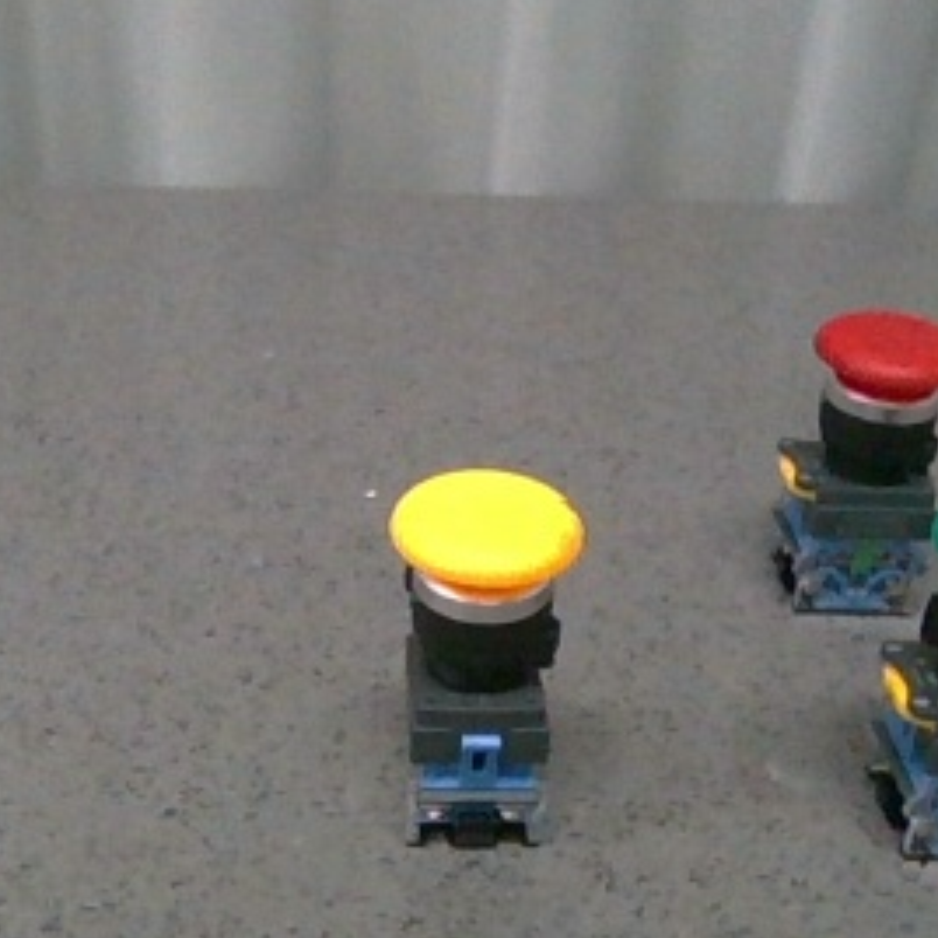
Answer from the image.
Considering the gripper fingers open to 60 mm, is the yellow-capped push-button at (x=477, y=530) narrow enough to fit between them? Yes
Does the red-capped push-button at (x=890, y=355) need to be pushed right or left to be horizontally centred in the photo? Left
which direction does the red-capped push-button at (x=890, y=355) need to be dragged to reach the yellow-capped push-button at (x=477, y=530), right or left? Left
Does the red-capped push-button at (x=890, y=355) need to move down or up in the image so that it reaches the yellow-capped push-button at (x=477, y=530)? Down
